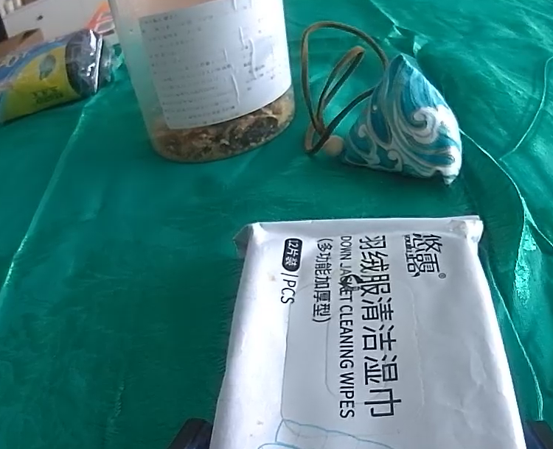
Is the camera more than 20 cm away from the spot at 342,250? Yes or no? no
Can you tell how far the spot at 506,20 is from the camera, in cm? 36.4 cm
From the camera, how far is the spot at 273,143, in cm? 22.4 cm
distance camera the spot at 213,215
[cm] 18.9 cm
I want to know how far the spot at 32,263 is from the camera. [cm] 19.1 cm
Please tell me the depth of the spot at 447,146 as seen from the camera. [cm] 17.0 cm
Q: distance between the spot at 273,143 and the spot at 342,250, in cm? 10.4 cm
